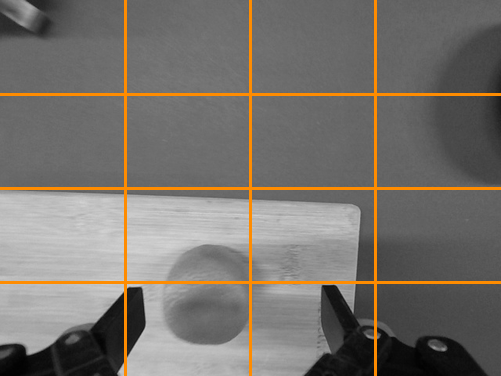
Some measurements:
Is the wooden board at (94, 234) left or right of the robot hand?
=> Left
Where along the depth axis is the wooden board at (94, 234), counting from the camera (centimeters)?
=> About 26 cm
